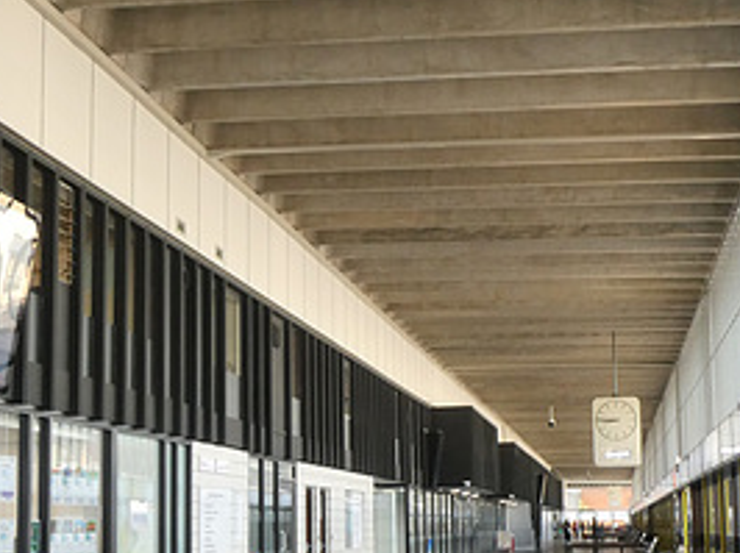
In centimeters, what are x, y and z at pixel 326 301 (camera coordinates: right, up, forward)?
(-81, -50, 2291)

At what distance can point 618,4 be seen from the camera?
1233 centimetres

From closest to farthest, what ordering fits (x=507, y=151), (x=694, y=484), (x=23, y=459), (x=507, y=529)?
(x=23, y=459)
(x=507, y=151)
(x=694, y=484)
(x=507, y=529)

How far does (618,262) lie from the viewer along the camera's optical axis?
23.6 metres

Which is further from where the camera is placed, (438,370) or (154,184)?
(438,370)

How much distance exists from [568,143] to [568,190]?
2.79 m

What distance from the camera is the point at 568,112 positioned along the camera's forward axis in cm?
1574

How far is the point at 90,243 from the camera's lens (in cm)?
1242

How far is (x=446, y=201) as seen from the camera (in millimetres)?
19273

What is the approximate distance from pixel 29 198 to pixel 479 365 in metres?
28.7

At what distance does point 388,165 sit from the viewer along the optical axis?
16853 millimetres

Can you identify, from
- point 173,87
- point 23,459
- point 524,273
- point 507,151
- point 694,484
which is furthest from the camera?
point 694,484

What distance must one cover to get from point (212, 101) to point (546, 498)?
61.2m

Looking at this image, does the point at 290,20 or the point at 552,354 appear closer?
the point at 290,20

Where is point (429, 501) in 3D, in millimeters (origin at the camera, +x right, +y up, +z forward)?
(1766, -6642, 34685)

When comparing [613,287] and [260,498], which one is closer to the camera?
[260,498]

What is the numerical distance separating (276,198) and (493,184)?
3.66 meters

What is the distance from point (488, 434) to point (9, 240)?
33.1 meters

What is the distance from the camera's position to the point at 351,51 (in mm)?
13568

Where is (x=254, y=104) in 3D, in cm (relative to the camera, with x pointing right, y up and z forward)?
(-139, 207, 1487)

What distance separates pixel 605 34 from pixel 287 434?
884 centimetres

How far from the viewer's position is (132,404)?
508 inches

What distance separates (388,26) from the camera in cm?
1258
